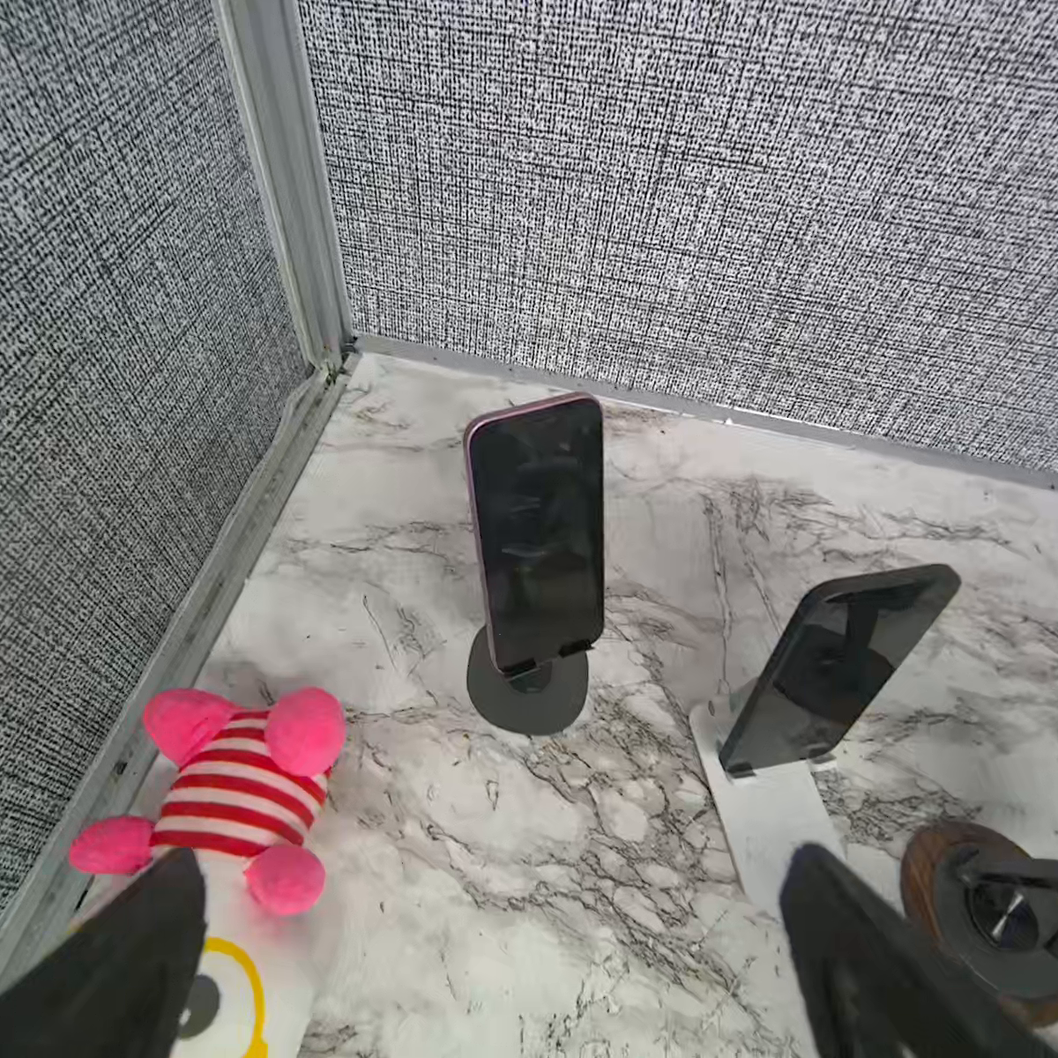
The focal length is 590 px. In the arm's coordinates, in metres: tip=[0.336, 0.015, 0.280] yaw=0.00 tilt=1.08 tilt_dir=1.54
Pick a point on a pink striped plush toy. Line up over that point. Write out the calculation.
Pink striped plush toy: at (245, 799)
Going straight down, the gripper lands at: (461, 958)
Error right in the image ≈ -0.109 m
Error up in the image ≈ 0.061 m
Image right, in the arm's axes = (cos(yaw), sin(yaw)) = (cos(0.00), sin(0.00)) = (1.000, 0.000)
Image up, in the arm's axes = (-sin(yaw), cos(yaw)) = (0.000, 1.000)
Move = error right × image right + error up × image up = -0.109 × (1.000, 0.000) + 0.061 × (0.000, 1.000) = (-0.109, 0.061) m
Goal = tip + move = (0.336, 0.015) + (-0.109, 0.061) = (0.227, 0.076) m
Length of the move = √((-0.109)² + 0.061²) = 0.125 m
Lined up to begin with (within 0.02 m)? 0.125 ≥ 0.02, so no
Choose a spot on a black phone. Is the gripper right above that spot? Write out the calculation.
Black phone: at (532, 446)
Going straight down, the gripper lands at: (461, 958)
Error right in the image ≈ 0.029 m
Error up in the image ≈ 0.187 m
Image right, in the arm's axes = (cos(yaw), sin(yaw)) = (cos(0.00), sin(0.00)) = (1.000, 0.000)
Image up, in the arm's axes = (-sin(yaw), cos(yaw)) = (0.000, 1.000)
Move = error right × image right + error up × image up = 0.029 × (1.000, 0.000) + 0.187 × (0.000, 1.000) = (0.029, 0.187) m
Goal = tip + move = (0.336, 0.015) + (0.029, 0.187) = (0.365, 0.202) m
Length of the move = √(0.029² + 0.187²) = 0.189 m
Lined up (within 0.02 m)? 0.189 ≥ 0.02, so no
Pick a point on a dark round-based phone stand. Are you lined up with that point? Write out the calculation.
Dark round-based phone stand: at (532, 703)
Going straight down, the gripper lands at: (461, 958)
Error right in the image ≈ 0.046 m
Error up in the image ≈ 0.134 m
Image right, in the arm's axes = (cos(yaw), sin(yaw)) = (cos(0.00), sin(0.00)) = (1.000, 0.000)
Image up, in the arm's axes = (-sin(yaw), cos(yaw)) = (0.000, 1.000)
Move = error right × image right + error up × image up = 0.046 × (1.000, 0.000) + 0.134 × (0.000, 1.000) = (0.046, 0.134) m
Goal = tip + move = (0.336, 0.015) + (0.046, 0.134) = (0.382, 0.149) m
Length of the move = √(0.046² + 0.134²) = 0.142 m
Lined up (within 0.02 m)? 0.142 ≥ 0.02, so no
